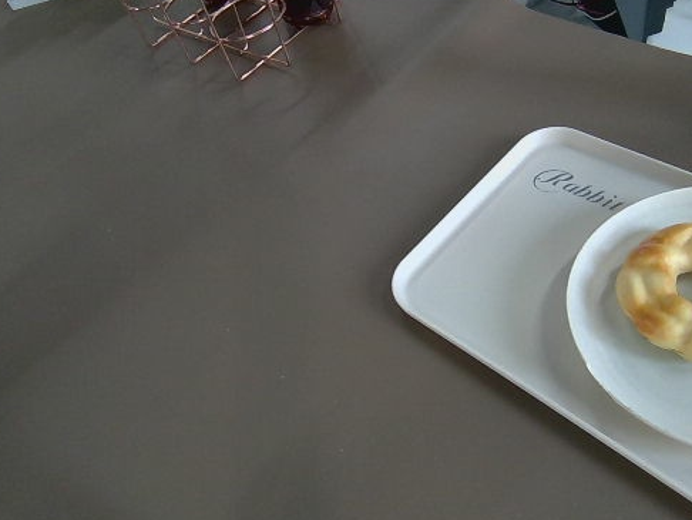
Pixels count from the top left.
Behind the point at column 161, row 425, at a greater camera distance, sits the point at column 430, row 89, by sixteen centimetres.
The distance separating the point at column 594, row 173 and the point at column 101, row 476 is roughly forty-five centimetres.
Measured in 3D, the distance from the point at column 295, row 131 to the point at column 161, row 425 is thirty-two centimetres.
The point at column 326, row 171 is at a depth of sixty-two centimetres.
